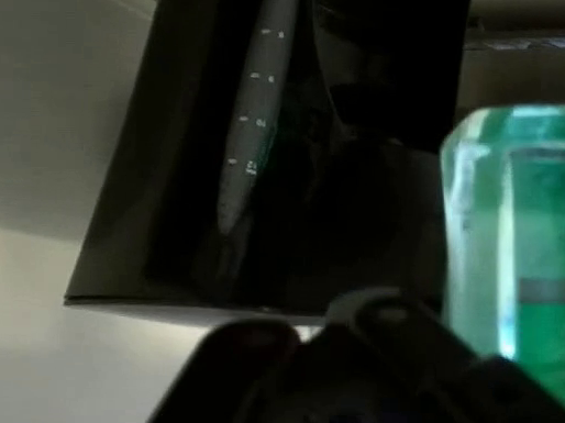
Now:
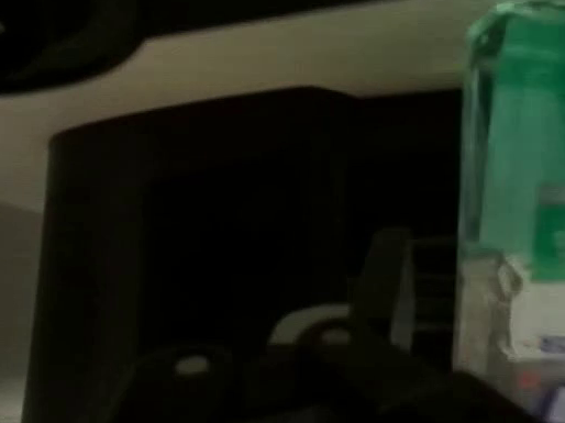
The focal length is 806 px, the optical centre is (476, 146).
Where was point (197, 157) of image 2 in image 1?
out of view
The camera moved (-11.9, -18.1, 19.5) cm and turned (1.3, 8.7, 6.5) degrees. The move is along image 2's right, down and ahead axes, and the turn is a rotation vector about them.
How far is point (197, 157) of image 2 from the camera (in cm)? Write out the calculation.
In image 1: out of view, so can't triangulate
Estimated depth ≈ 23.7 cm
